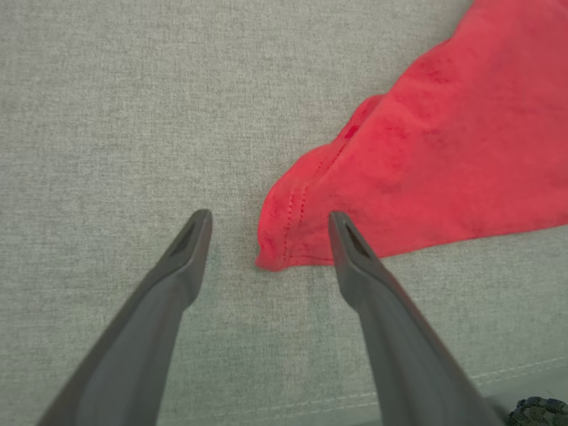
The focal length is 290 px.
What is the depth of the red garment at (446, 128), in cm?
15.3
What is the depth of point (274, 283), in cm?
13.8
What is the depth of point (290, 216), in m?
0.122
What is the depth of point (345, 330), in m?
0.141
